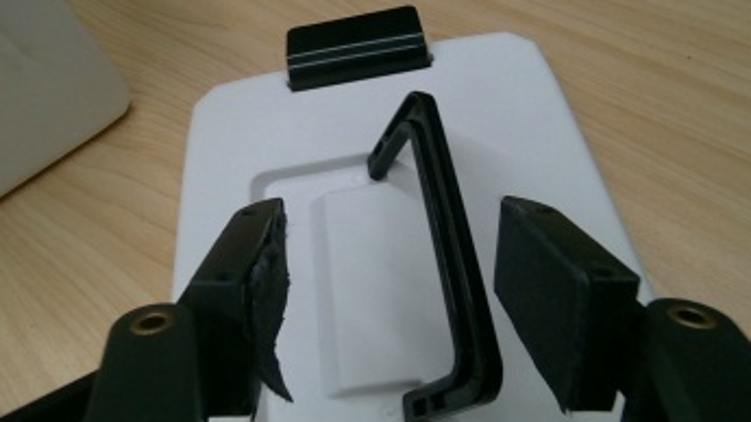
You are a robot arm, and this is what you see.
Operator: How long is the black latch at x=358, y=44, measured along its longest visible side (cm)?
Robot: 6.4 centimetres.
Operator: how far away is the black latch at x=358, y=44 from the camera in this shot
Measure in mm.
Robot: Its depth is about 221 millimetres.
